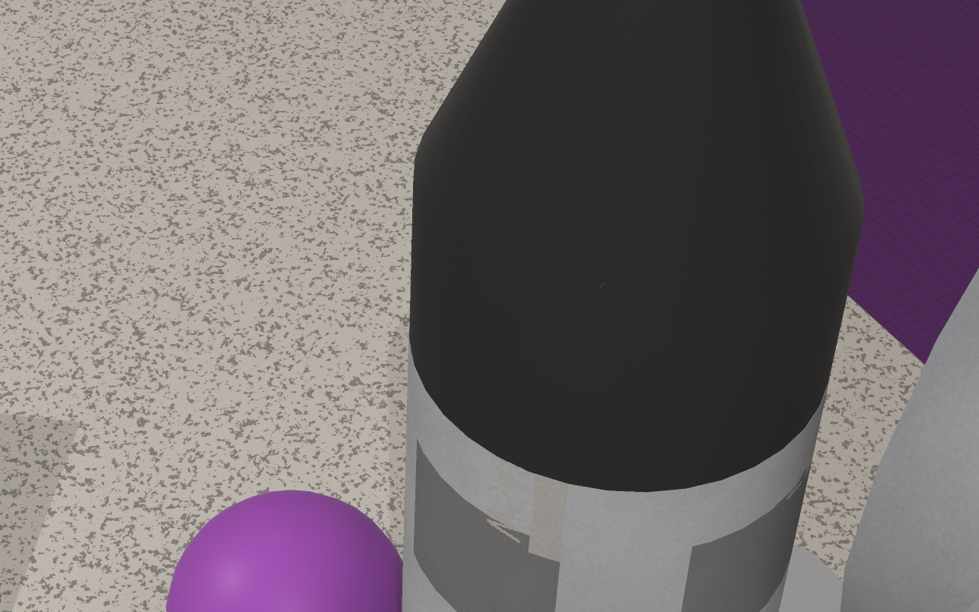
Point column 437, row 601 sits 39.1 cm from the camera.
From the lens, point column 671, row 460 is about 34.2 cm away.
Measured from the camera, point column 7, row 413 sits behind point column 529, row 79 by 24.3 cm.
